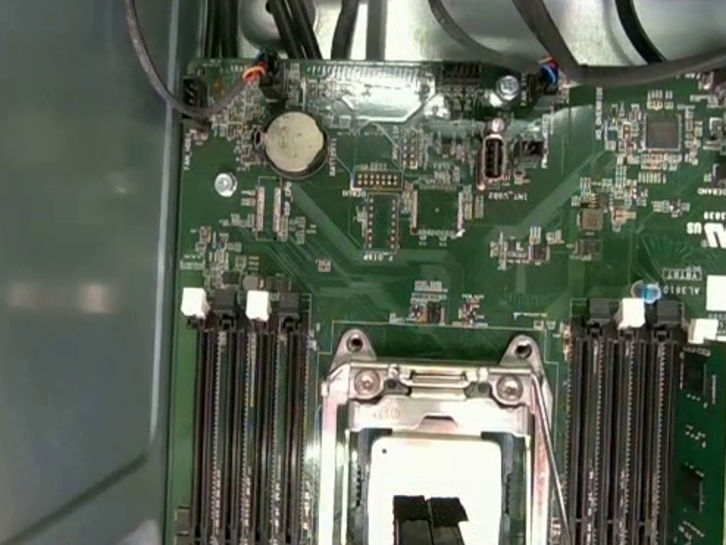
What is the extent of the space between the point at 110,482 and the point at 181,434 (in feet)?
0.106

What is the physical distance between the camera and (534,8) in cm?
14.7

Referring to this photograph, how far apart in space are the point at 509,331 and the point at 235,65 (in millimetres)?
130

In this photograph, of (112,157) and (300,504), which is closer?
(112,157)

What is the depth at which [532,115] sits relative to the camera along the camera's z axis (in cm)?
19.3

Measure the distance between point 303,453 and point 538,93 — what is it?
0.141m

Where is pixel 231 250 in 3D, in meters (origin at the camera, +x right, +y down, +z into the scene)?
(-0.045, -0.008, 0.200)

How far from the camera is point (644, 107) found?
190 mm

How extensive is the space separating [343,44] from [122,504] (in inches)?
6.68

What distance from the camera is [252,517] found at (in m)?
0.195

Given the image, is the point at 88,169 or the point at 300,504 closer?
the point at 88,169

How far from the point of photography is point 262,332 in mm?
187

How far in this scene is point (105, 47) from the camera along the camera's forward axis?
157 mm

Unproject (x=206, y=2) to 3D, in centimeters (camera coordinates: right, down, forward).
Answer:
(-5.8, -10.0, 21.7)

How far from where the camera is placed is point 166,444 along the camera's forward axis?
0.199m

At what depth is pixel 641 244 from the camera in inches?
7.44

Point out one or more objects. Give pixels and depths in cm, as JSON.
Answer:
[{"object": "motherboard", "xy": [501, 251], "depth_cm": 19.3}, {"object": "cpu cover", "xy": [428, 387], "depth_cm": 18.8}]

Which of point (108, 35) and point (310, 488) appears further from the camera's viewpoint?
point (310, 488)
